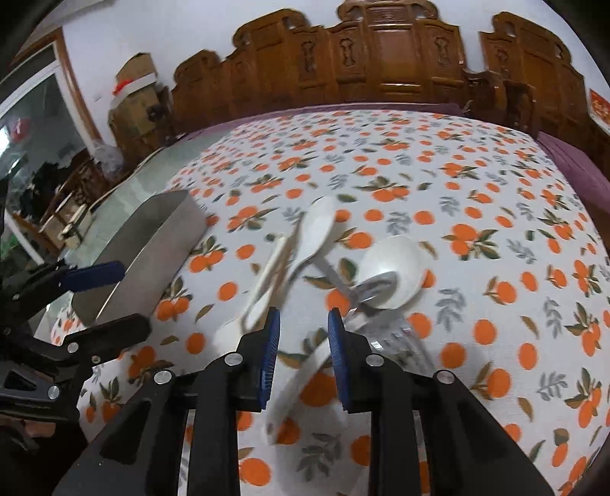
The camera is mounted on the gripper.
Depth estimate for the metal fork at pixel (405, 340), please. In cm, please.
13.9cm

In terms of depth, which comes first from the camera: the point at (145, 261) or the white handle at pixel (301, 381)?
The white handle at pixel (301, 381)

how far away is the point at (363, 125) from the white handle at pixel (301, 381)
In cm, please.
46.3cm

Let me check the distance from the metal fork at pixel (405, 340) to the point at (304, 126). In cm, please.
49.7cm

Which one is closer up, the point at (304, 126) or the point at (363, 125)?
The point at (363, 125)

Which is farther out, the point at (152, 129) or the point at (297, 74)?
The point at (152, 129)

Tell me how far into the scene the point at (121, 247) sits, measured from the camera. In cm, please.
26.5cm

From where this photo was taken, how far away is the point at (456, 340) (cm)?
12.9cm

